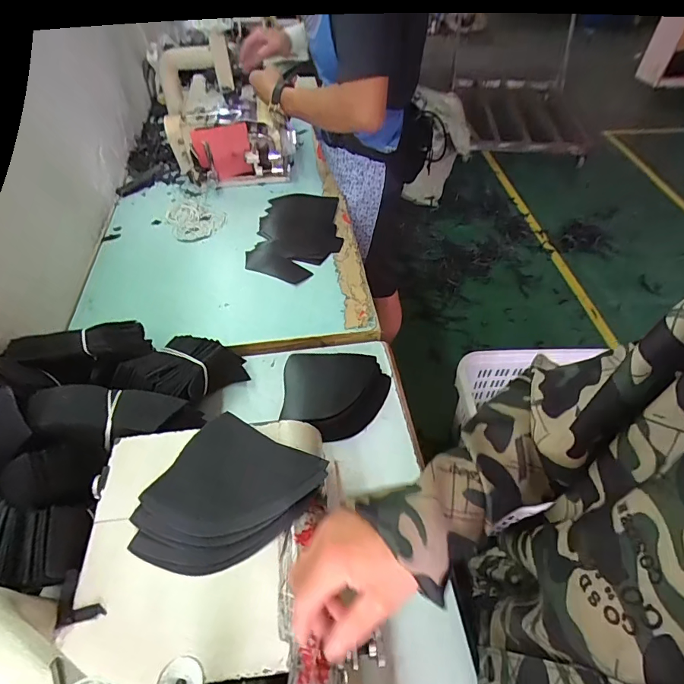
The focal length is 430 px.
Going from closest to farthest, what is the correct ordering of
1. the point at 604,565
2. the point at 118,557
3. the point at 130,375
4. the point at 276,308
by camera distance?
1. the point at 604,565
2. the point at 118,557
3. the point at 130,375
4. the point at 276,308

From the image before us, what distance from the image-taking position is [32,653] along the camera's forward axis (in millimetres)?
242

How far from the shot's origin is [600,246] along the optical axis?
2.330 m

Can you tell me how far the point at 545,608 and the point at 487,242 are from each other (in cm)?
211.2

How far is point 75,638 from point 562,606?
1.177 feet

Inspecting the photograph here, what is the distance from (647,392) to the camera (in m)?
0.272

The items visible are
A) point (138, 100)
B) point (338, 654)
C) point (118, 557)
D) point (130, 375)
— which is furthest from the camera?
point (138, 100)

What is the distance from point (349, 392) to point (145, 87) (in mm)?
1173

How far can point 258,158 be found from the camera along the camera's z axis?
0.970 meters

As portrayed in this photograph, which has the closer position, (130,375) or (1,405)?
(1,405)

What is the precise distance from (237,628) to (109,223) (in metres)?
0.863

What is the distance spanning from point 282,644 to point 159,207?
89.2 centimetres

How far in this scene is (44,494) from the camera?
15.89 inches

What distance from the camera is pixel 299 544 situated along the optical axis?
0.382 m

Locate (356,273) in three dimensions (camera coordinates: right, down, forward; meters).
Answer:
(0.028, -0.131, 0.812)

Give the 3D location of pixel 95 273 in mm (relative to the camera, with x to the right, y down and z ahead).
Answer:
(-464, -128, 805)

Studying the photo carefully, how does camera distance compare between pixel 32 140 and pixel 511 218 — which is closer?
pixel 32 140

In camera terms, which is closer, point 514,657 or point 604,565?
point 604,565

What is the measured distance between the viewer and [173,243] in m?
0.880

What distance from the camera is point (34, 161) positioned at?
80.5cm

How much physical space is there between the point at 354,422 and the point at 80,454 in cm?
33.4

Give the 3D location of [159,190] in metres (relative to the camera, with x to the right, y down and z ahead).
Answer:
(-0.428, -0.355, 1.001)

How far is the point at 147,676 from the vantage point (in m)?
0.323
